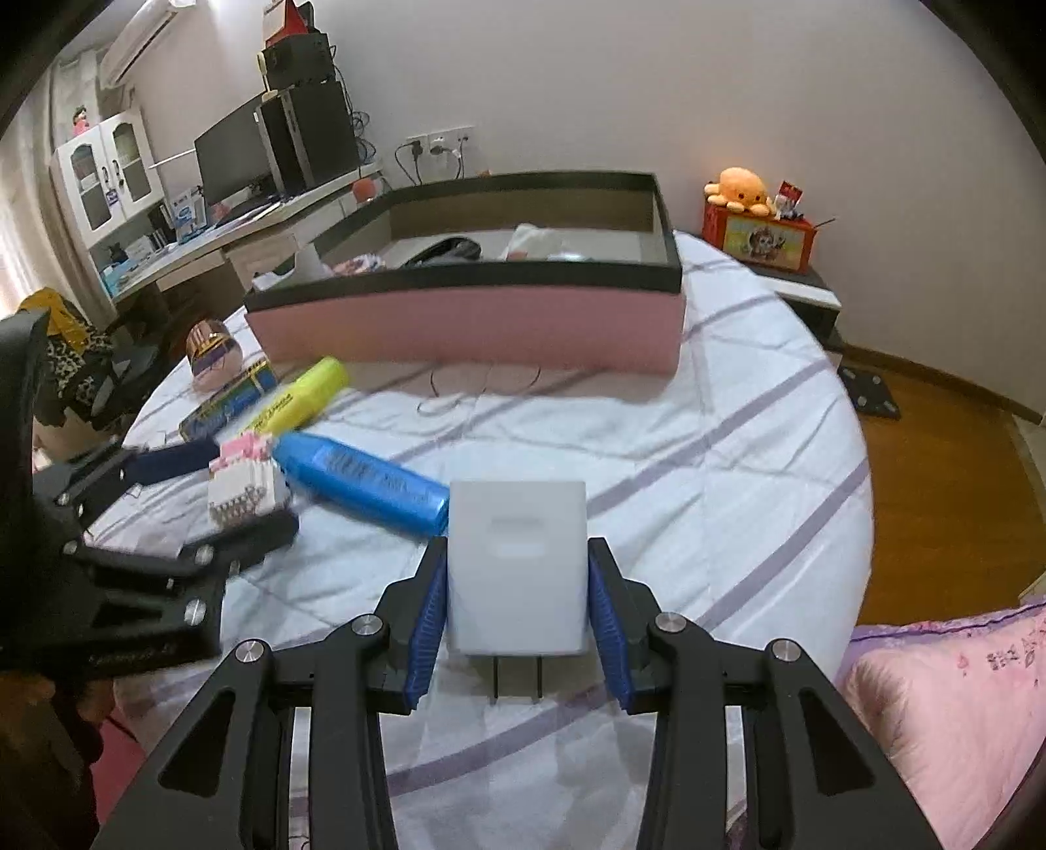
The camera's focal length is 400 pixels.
Taking x to grow rightward, would the offset dx = x_object - x_centre for the yellow highlighter at pixel column 306, row 397 be positive or negative?
negative
Starting above the white rectangular plug-in charger block at pixel column 517, row 547, does the gripper need to move left in the image to reach the yellow highlighter at pixel column 306, row 397?
yes
